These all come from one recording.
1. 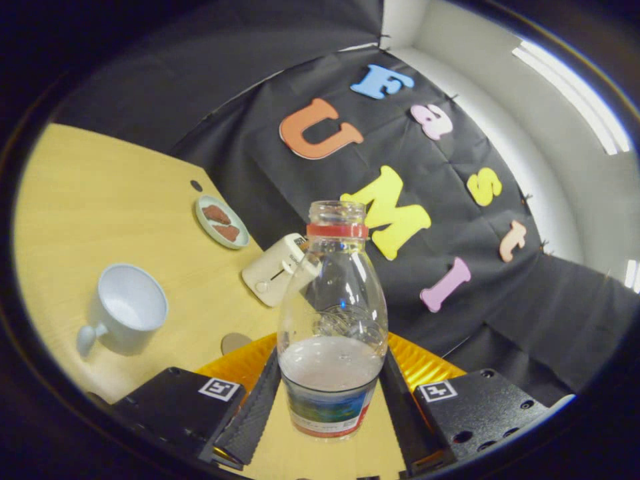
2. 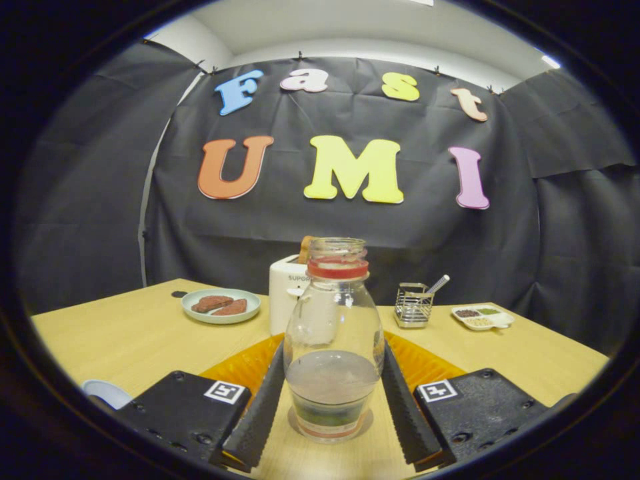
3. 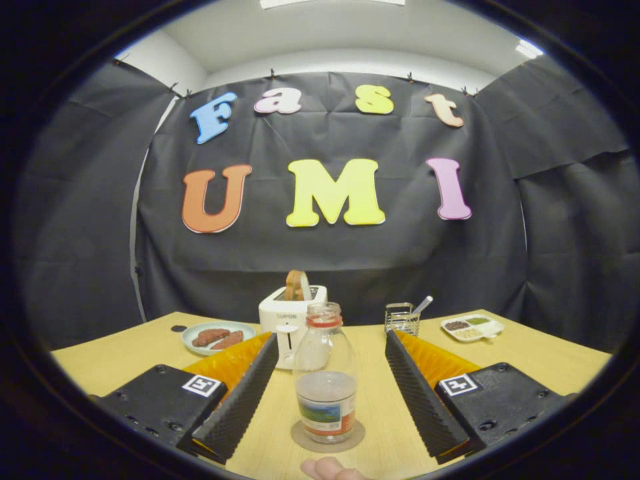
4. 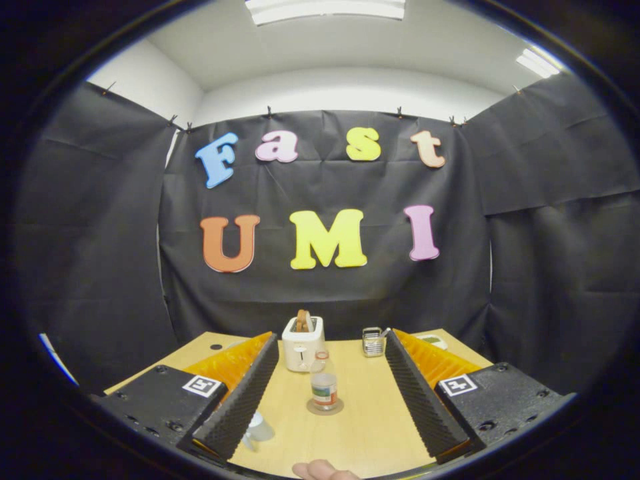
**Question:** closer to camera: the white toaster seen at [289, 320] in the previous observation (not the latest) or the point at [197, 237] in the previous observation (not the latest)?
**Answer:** I'd say the white toaster seen at [289, 320] in the previous observation (not the latest).

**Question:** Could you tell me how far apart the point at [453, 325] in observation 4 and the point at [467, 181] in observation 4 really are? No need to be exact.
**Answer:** Roughly 92 cm.

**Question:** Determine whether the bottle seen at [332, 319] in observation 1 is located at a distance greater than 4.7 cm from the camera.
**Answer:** yes

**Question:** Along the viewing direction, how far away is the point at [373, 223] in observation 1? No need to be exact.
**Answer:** The depth is 85 cm.

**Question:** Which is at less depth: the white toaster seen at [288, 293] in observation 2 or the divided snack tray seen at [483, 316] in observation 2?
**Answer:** Pretty sure it's the white toaster.

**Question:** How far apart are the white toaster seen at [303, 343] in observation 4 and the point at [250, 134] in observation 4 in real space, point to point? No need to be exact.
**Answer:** 124 cm

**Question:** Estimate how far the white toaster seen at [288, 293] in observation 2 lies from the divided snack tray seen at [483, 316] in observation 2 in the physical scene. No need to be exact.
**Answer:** That's roughly 50 cm.

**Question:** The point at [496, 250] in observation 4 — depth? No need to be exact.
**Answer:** Around 89 cm.

